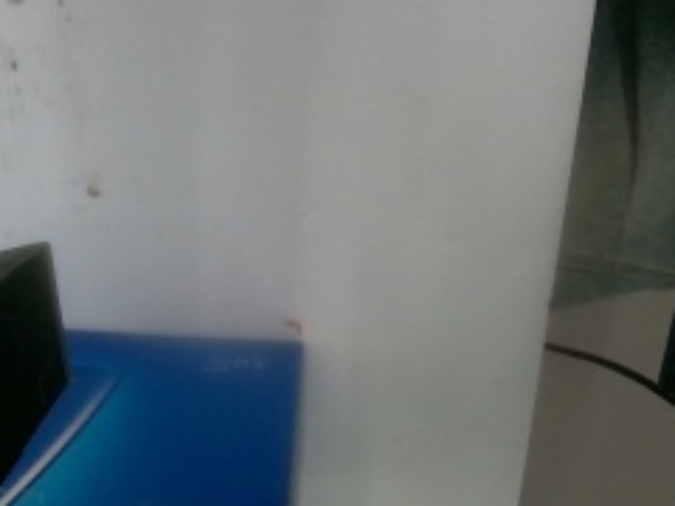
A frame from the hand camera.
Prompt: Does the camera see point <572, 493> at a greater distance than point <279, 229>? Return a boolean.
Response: true

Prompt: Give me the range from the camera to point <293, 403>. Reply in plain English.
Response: Estimated at 30.3 cm.

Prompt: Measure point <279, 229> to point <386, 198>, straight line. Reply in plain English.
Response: The distance is about 6.1 cm.

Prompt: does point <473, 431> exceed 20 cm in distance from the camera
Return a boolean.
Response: true

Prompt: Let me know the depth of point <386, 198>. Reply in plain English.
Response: Its depth is about 33.6 cm.

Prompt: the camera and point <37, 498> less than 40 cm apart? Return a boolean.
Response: true

